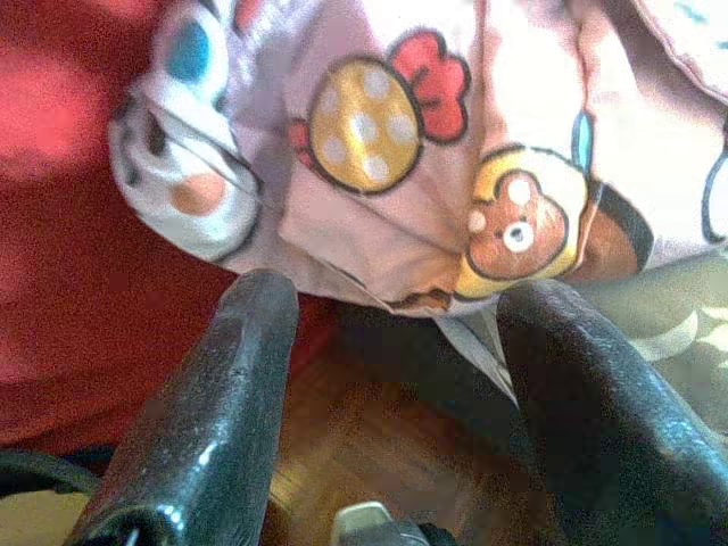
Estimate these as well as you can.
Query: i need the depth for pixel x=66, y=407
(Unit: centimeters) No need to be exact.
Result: ~35 cm
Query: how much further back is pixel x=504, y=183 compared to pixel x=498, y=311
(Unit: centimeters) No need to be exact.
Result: ~10 cm
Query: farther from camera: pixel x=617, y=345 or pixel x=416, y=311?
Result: pixel x=416, y=311
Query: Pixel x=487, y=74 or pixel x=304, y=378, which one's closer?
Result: pixel x=487, y=74
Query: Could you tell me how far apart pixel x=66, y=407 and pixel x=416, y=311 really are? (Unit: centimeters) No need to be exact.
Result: ~29 cm
